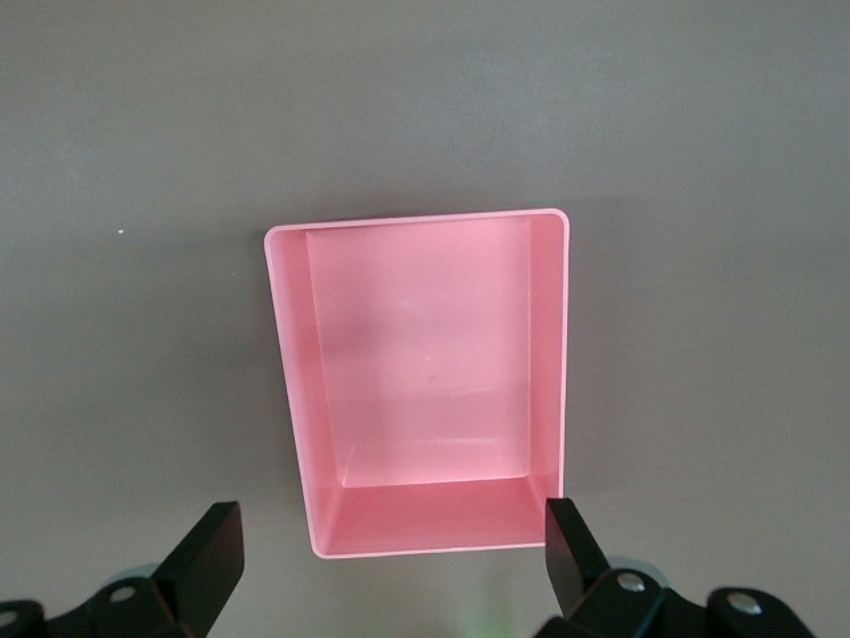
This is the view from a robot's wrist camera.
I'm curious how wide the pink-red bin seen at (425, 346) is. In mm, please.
243 millimeters
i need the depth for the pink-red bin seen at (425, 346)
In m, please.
0.537 meters
